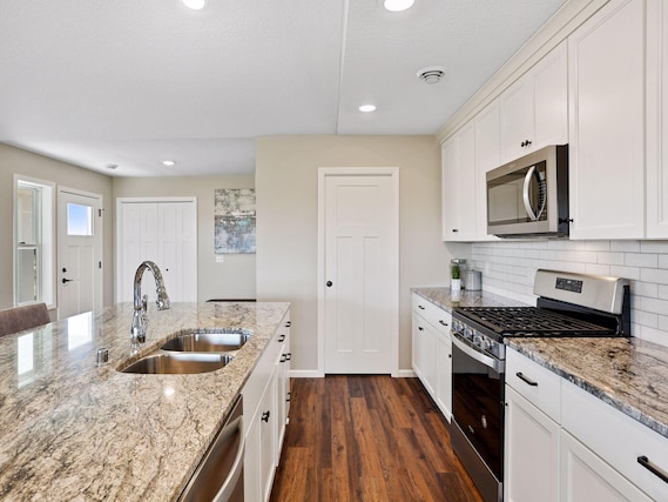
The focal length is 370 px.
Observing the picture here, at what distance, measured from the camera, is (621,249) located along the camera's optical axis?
181 centimetres

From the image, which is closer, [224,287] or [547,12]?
[547,12]

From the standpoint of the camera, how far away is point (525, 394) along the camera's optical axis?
1.53 m

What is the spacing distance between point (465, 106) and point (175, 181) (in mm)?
4655

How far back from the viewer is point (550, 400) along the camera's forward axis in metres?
1.37

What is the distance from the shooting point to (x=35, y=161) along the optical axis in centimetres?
434

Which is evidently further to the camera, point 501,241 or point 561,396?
point 501,241

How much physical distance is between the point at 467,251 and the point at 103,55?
3.27 metres

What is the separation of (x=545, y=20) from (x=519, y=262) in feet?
5.12

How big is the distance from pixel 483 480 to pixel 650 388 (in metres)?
1.10

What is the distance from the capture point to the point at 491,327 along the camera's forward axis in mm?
1811

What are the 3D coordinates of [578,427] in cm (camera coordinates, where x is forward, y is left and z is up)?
(122, -79, -57)

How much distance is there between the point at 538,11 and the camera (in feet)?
5.68

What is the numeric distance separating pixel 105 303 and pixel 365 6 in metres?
5.74

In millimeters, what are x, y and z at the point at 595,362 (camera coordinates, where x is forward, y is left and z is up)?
(1334, -926, -395)

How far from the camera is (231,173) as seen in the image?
576 cm

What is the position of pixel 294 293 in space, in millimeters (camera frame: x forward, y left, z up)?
(3654, 400, -420)

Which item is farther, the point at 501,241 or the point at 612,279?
the point at 501,241

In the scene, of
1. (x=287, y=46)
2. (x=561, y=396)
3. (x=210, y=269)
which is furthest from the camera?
(x=210, y=269)

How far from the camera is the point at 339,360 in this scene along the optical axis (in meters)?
3.67

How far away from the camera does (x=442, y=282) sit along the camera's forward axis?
3646 millimetres

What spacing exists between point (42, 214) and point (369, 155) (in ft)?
13.6

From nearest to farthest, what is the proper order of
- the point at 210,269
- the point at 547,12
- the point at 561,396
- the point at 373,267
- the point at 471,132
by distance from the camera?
the point at 561,396 → the point at 547,12 → the point at 471,132 → the point at 373,267 → the point at 210,269
